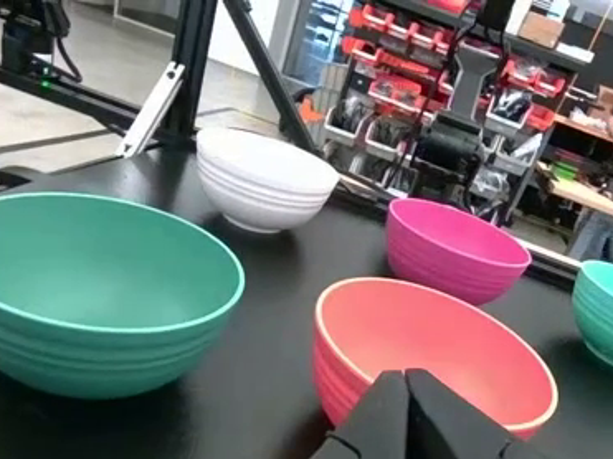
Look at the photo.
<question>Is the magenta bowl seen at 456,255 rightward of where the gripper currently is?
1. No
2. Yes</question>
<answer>2</answer>
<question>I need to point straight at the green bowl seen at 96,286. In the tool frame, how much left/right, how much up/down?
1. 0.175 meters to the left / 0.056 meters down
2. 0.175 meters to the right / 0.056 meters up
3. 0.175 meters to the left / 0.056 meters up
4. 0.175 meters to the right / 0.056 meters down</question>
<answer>1</answer>
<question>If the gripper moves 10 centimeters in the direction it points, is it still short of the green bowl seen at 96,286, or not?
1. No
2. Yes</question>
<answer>2</answer>
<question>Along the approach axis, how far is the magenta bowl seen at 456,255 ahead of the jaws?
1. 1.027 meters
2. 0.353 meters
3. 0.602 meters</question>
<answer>2</answer>
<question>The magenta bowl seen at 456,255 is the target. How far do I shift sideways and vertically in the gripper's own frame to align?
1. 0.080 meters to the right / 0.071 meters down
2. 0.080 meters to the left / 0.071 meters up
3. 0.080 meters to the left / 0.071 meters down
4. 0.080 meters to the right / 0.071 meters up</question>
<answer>1</answer>
